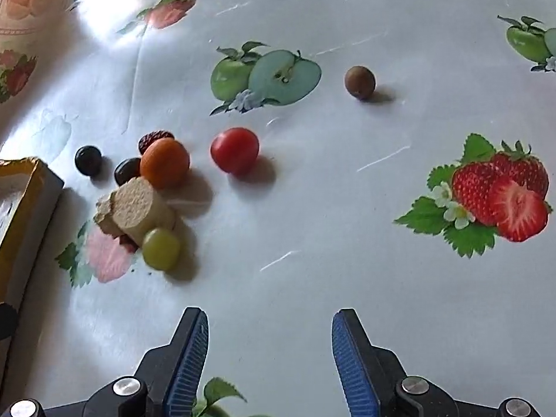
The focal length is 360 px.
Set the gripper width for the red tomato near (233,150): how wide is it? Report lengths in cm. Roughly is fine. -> Around 3cm, I'd say.
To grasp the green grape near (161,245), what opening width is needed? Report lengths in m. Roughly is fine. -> Best guess: 0.02m.
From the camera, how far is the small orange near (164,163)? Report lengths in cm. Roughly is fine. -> I'd estimate 23cm.
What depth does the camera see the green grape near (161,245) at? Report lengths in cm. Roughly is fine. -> It's roughly 21cm from the lens.
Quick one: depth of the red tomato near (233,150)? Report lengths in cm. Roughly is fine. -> Around 22cm.
